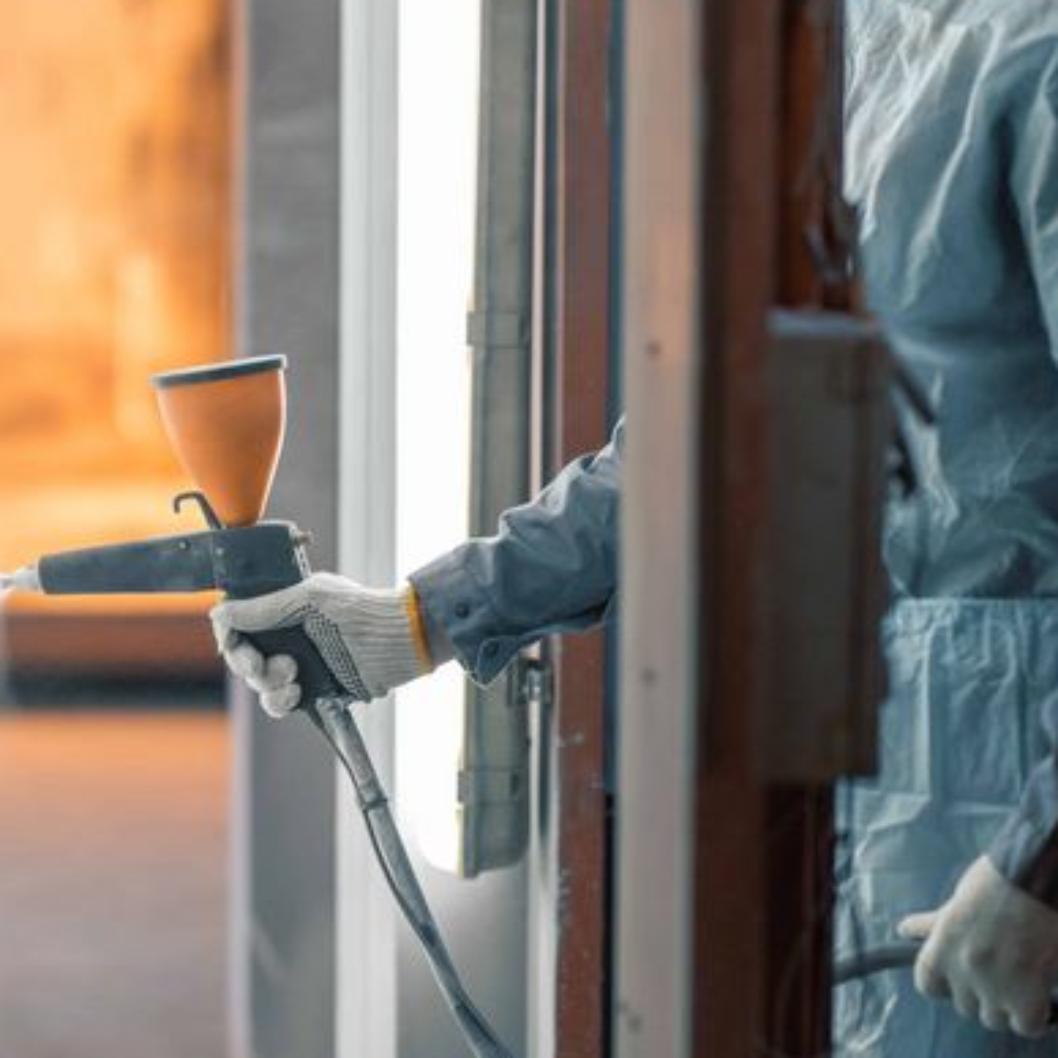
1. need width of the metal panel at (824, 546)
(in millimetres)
75
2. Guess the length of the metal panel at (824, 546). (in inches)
11.4
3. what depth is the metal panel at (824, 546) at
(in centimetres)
180.3
